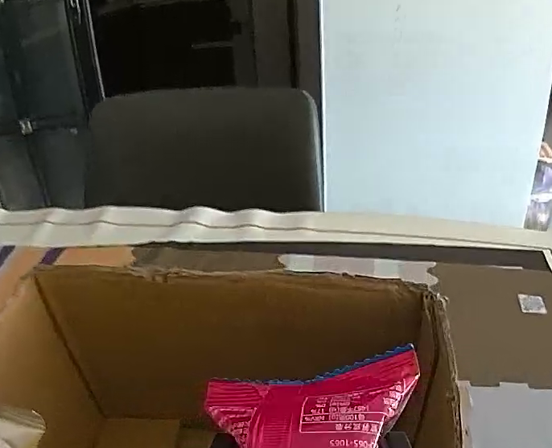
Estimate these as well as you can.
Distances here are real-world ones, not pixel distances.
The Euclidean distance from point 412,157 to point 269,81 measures 0.51m.
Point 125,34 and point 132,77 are 0.34m apart.
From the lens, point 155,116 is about 0.72m away.
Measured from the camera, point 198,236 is 0.57m away.
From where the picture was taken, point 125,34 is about 3.27m away.
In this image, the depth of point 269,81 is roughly 1.51m.
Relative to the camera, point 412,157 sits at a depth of 1.31m.
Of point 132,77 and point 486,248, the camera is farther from point 132,77.
